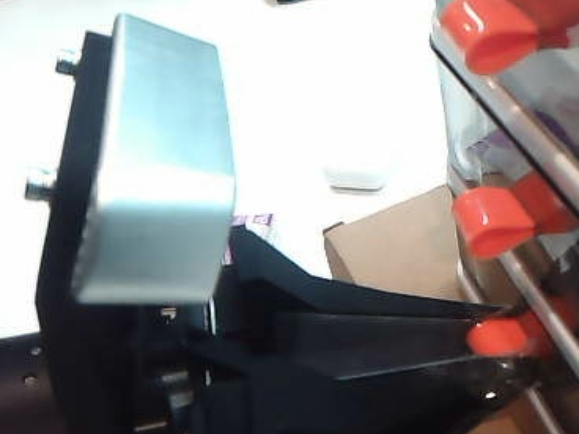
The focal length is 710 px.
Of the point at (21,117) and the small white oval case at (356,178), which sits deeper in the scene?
point at (21,117)
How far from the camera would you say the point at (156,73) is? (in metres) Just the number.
0.135
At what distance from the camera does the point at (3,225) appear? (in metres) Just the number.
0.519
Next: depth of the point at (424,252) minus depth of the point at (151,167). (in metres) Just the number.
0.158
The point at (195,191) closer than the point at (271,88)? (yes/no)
Yes.
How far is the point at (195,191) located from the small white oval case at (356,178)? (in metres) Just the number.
0.337
